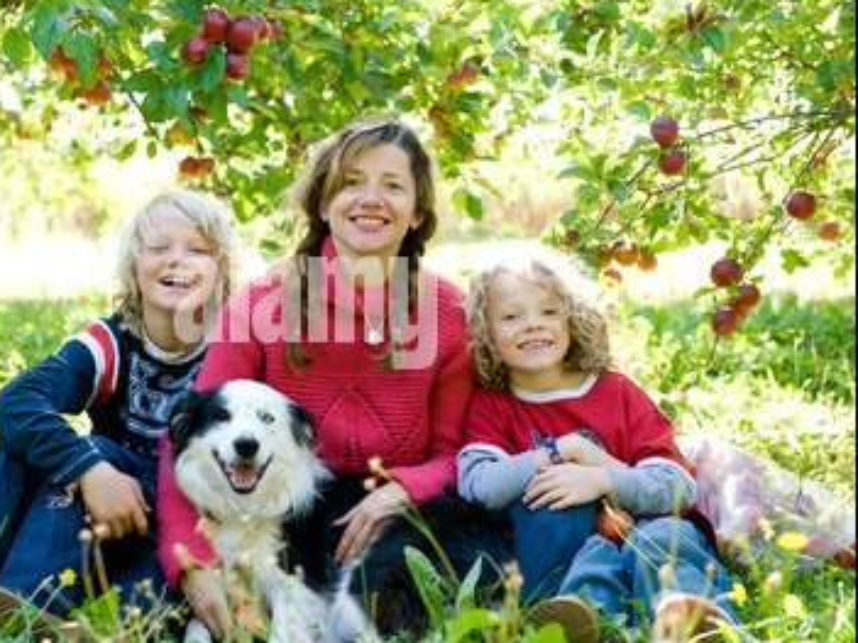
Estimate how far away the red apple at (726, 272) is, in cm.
332.4
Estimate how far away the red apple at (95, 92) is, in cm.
311.5
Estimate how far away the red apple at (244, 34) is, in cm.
272.7
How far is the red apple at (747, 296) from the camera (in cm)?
330.7
